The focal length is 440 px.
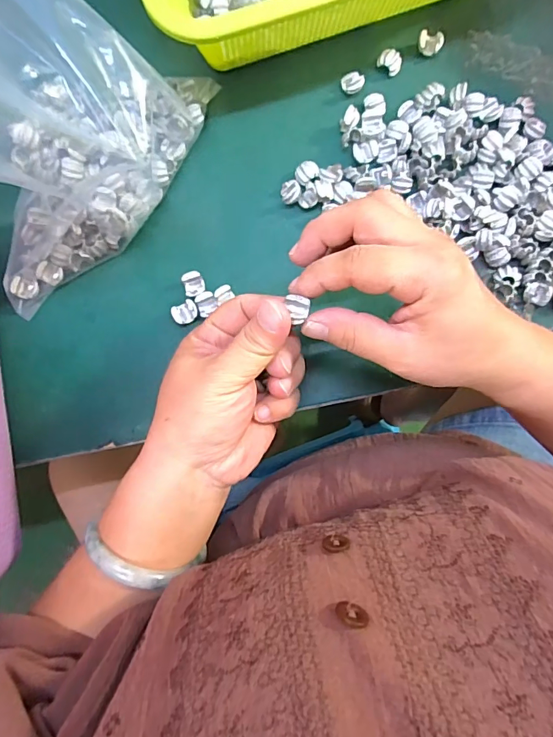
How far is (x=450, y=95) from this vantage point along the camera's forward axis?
1.001 feet

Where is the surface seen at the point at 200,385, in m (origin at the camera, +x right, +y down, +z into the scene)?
(-0.038, 0.009, 0.218)

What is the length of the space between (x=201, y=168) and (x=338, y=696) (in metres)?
0.321

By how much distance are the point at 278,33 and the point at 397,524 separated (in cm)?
33.1

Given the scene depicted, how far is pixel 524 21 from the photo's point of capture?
31.9cm

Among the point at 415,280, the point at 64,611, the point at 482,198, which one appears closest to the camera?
the point at 415,280

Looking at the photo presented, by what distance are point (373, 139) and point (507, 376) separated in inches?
7.67

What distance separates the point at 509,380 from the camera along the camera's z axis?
0.704 feet

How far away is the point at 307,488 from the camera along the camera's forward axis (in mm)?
286

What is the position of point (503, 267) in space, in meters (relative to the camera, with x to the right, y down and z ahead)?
(0.154, -0.068, 0.292)

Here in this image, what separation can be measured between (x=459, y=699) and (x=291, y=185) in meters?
0.295

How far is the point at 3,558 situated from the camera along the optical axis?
271 mm

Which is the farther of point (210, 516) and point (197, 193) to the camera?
point (197, 193)

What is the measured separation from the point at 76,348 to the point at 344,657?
0.263 meters

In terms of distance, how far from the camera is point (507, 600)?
0.156m

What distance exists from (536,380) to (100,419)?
10.73 inches

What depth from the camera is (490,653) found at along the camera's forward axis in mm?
146

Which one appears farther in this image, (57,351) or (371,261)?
(57,351)

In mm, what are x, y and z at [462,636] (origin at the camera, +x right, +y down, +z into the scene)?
(66, 96, 153)

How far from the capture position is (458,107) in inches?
12.00

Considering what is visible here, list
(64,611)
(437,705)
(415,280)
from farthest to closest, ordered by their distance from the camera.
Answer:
(64,611) > (415,280) > (437,705)

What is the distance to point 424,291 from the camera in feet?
0.647

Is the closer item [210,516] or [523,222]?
[210,516]
